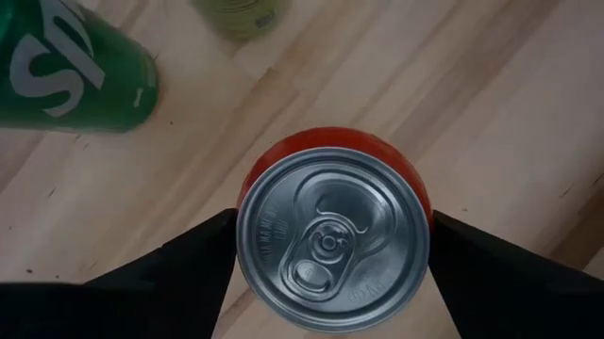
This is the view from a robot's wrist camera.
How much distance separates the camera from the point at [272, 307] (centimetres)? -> 9.0 centimetres
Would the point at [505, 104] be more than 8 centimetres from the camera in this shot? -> yes
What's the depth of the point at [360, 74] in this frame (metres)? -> 0.202 metres
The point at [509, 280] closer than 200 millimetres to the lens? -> yes
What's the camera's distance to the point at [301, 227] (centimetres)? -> 8.8 centimetres
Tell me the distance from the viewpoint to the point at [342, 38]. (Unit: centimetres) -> 19.9 centimetres
